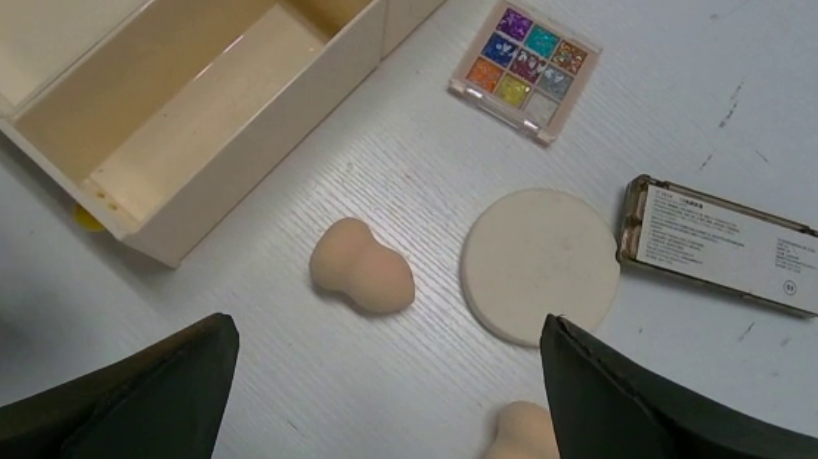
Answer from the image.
Looking at the multicolour square palette, how wide is it? Report lengths in mm. -> 69 mm
Which of the multicolour square palette and the pale wooden three-compartment tray is the camera farther from? -> the multicolour square palette
